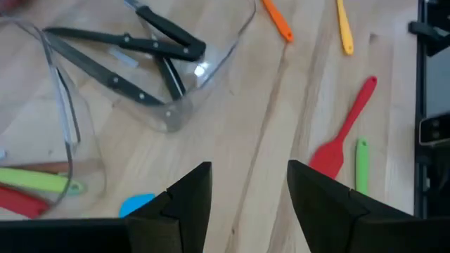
Direction to move the gripper sideways, away from the green utensil at (361, 143): left.
From the camera's view, the hand is located, with respect to the red spatula at (327, 161), on the left.
